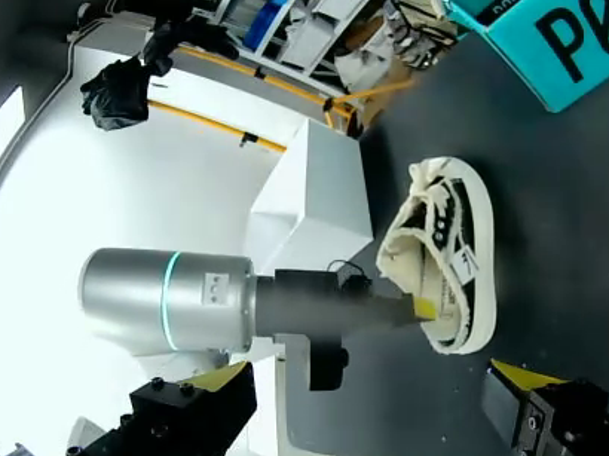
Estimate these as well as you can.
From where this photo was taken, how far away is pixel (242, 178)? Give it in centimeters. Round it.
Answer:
About 209 centimeters.
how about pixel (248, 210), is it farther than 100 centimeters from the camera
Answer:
Yes.
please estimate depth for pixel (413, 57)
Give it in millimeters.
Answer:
About 1649 millimeters.
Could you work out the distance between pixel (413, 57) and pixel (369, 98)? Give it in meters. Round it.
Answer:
About 0.72 meters.
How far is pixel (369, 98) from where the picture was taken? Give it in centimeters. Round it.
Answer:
About 236 centimeters.
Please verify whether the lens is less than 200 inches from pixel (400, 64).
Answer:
Yes.
